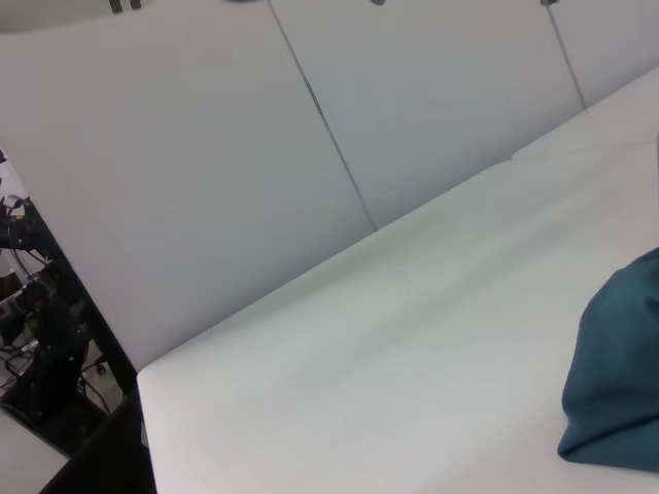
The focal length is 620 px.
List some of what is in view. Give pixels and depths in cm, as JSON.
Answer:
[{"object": "shirt", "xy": [618, 391], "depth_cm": 29.1}]

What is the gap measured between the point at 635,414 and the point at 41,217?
70.8cm

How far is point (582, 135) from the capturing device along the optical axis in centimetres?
83.8

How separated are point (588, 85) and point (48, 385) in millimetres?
1373

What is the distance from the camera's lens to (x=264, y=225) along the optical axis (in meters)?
0.890

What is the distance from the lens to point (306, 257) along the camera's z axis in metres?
0.913

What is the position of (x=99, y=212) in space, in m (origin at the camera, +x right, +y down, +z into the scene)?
(-0.299, -0.047, 0.797)

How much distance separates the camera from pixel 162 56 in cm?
83.1

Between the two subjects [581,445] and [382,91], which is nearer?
[581,445]

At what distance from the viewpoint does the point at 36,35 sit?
30.61 inches

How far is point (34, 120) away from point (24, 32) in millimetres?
109

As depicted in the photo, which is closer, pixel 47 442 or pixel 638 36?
pixel 638 36

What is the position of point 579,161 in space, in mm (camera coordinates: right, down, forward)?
(285, -104, 734)

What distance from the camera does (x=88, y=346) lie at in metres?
1.567

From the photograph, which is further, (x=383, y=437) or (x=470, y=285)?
(x=470, y=285)

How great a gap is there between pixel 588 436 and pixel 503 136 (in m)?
0.782

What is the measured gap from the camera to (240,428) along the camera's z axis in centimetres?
47.6

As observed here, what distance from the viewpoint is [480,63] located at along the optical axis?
3.194ft
